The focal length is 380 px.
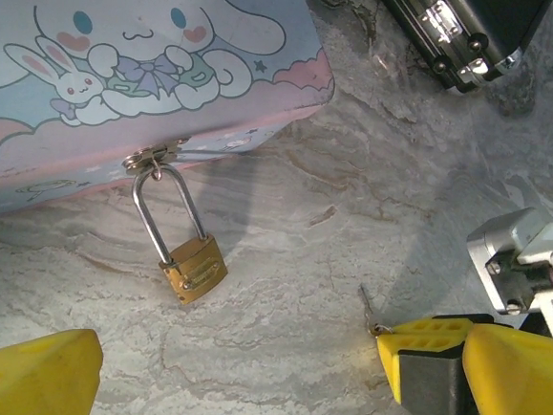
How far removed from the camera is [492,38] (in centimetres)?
28.6

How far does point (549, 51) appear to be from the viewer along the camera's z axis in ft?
1.53

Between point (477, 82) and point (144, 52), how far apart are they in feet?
0.93

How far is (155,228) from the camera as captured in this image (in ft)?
0.56

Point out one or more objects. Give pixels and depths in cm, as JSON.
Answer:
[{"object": "tin box", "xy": [251, 64], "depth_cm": 15.6}, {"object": "desk", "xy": [347, 217], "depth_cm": 26.2}, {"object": "padlock", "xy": [191, 272], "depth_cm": 18.4}]

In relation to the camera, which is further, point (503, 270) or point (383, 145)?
point (383, 145)

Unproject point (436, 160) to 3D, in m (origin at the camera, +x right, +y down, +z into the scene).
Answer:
(0.137, -0.041, 0.321)

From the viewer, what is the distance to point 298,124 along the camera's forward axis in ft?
0.84

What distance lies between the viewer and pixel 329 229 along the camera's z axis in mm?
252

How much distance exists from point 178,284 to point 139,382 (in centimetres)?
5.1

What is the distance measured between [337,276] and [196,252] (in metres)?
0.11

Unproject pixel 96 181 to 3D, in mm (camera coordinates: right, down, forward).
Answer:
(-80, -12, 166)

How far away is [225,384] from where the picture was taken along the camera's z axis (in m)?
0.20

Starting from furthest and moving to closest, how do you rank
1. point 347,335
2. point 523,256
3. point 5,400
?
point 347,335 > point 523,256 > point 5,400

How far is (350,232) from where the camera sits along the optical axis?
26.0cm

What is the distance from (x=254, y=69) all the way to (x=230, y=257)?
106 mm

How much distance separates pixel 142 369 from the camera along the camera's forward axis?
0.600ft
